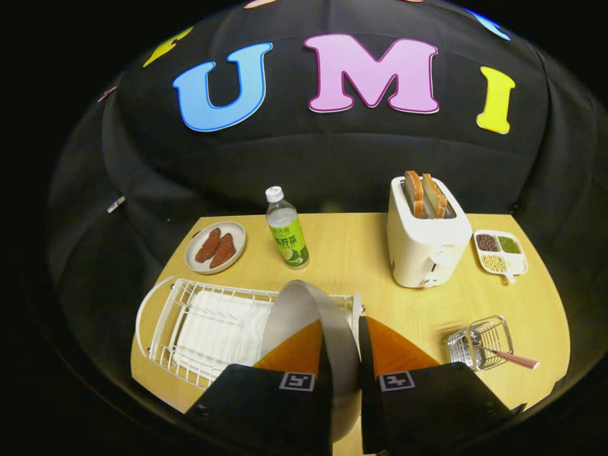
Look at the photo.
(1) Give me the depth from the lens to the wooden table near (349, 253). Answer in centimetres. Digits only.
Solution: 46.2
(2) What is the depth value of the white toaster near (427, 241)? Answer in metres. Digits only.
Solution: 0.260
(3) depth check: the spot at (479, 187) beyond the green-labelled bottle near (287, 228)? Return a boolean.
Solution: true
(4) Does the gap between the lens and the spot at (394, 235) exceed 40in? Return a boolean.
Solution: false
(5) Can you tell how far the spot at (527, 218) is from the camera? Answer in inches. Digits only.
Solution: 19.5
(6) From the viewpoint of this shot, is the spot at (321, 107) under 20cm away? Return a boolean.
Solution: false
